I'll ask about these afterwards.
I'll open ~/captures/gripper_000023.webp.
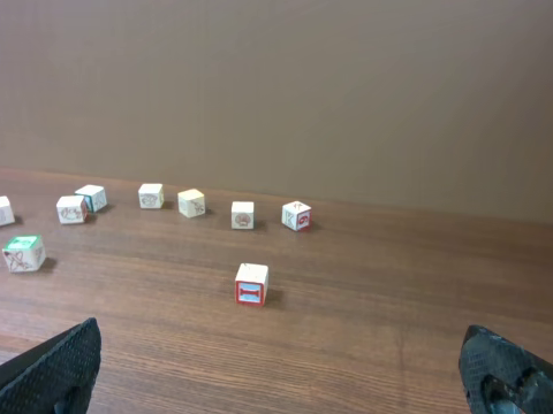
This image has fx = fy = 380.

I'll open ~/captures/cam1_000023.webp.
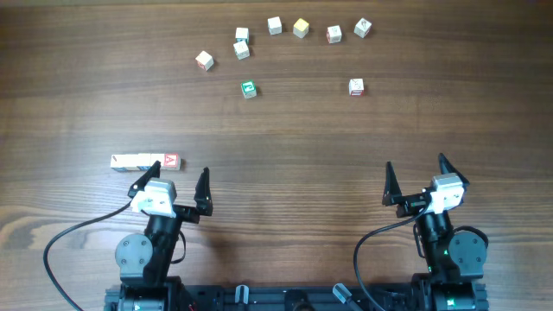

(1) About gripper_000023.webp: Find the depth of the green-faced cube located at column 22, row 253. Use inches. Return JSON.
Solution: {"answer_in": 16.2}
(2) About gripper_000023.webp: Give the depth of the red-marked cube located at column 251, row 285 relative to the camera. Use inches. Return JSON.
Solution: {"answer_in": 14.8}
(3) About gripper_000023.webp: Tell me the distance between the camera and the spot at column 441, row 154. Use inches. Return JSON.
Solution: {"answer_in": 22.5}
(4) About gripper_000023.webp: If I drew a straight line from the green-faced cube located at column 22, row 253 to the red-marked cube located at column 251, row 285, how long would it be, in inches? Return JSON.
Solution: {"answer_in": 10.2}
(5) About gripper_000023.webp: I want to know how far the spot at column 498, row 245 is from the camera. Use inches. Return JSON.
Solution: {"answer_in": 20.2}
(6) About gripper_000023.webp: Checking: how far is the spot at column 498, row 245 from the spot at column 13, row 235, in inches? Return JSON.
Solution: {"answer_in": 25.7}
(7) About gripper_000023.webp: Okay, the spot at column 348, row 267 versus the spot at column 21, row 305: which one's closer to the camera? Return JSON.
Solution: {"answer": "spot at column 21, row 305"}
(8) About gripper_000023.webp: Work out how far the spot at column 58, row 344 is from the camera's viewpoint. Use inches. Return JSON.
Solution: {"answer_in": 3.2}
